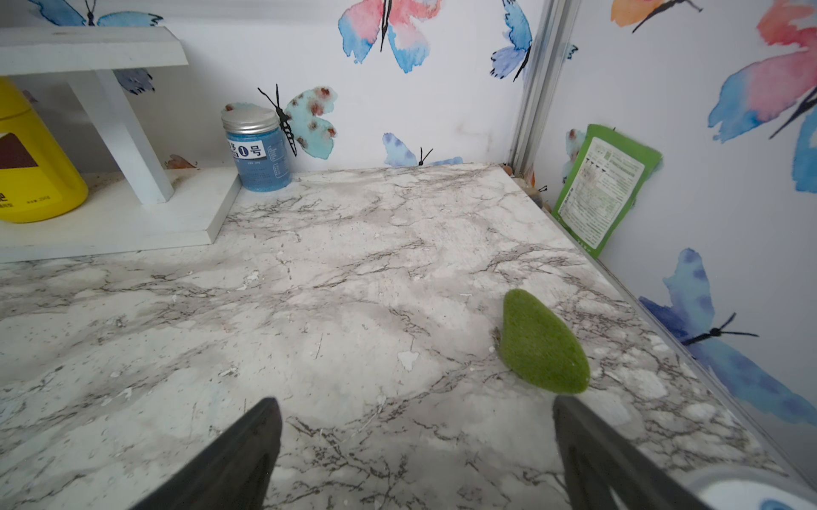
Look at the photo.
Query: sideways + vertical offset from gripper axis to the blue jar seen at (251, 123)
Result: 190 mm to the left, 66 mm up
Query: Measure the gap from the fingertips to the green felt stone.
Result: 134 mm
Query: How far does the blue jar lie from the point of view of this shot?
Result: 335 mm
